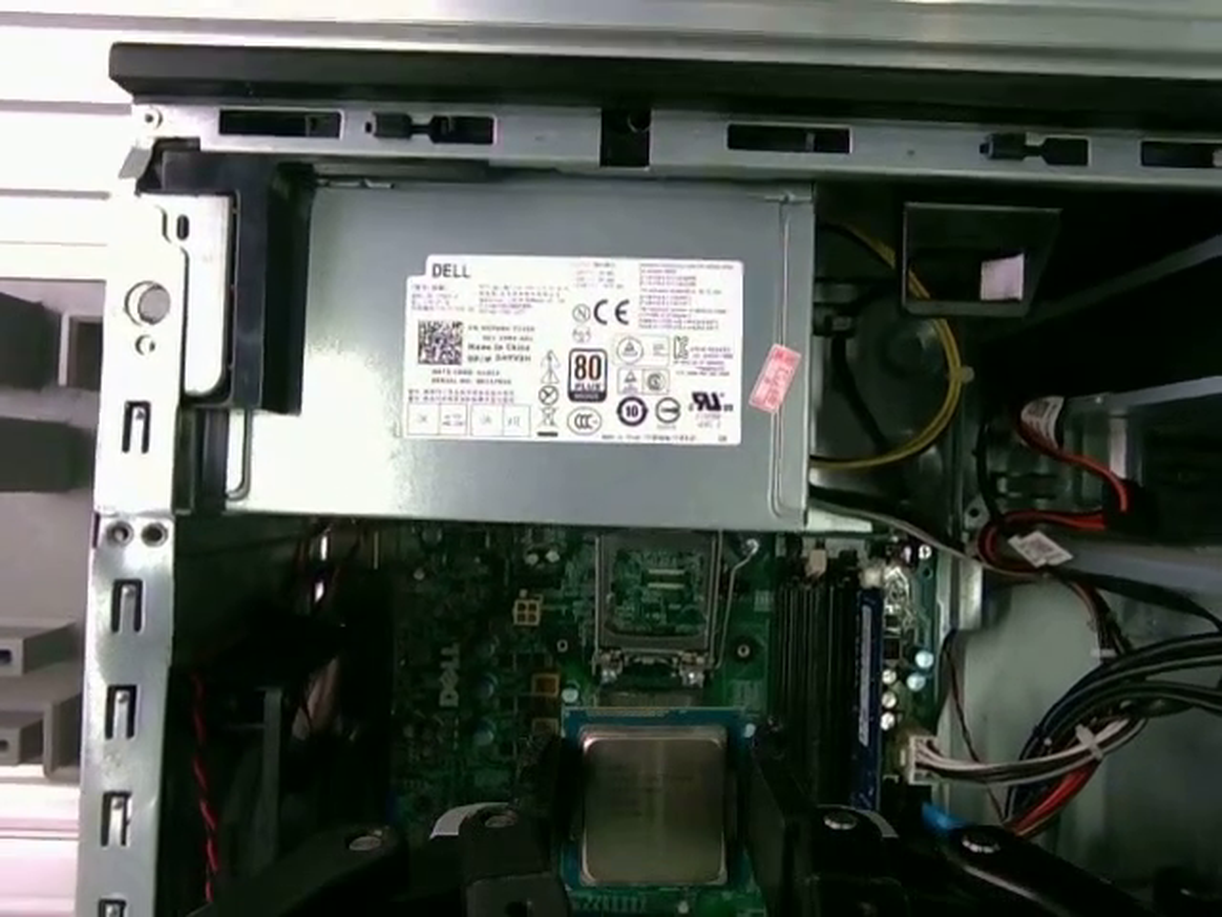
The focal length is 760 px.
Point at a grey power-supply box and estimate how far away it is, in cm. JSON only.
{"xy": [516, 381], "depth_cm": 17.4}
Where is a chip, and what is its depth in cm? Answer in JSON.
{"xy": [653, 801], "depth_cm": 15.2}
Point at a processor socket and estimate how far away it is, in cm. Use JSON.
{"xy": [657, 593], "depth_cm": 31.4}
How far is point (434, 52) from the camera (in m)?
0.16
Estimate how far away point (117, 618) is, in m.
0.16
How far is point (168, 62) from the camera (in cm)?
16.0
